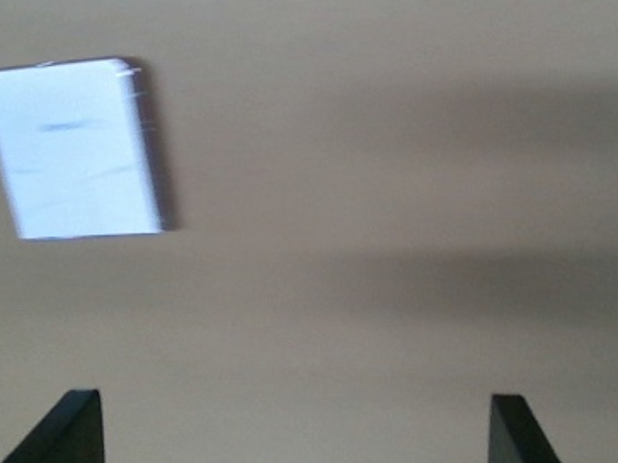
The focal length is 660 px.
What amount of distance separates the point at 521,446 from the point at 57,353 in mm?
302

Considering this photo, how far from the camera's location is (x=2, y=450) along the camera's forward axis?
0.399 m

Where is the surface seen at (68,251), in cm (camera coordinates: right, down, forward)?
(-12.2, 0.9, 34.6)

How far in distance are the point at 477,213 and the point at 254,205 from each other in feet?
0.347

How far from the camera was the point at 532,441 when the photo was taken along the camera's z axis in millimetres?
126

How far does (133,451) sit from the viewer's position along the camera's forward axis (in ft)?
1.258

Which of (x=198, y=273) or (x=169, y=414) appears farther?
(x=169, y=414)

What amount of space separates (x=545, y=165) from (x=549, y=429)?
13.8cm

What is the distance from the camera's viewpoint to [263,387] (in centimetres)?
35.5

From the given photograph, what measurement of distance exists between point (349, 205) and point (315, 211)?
1.7 centimetres

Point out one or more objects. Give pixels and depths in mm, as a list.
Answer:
- phone [74,148]: 305 mm

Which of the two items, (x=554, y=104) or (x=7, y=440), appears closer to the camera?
(x=554, y=104)

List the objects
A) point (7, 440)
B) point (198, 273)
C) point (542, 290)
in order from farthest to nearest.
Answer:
point (7, 440), point (198, 273), point (542, 290)

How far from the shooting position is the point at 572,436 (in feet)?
1.098

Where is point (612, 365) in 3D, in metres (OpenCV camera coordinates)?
(0.147, 0.065, 0.318)

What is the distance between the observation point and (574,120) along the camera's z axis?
28.0cm

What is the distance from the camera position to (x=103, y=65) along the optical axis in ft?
0.949

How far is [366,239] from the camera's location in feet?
1.037
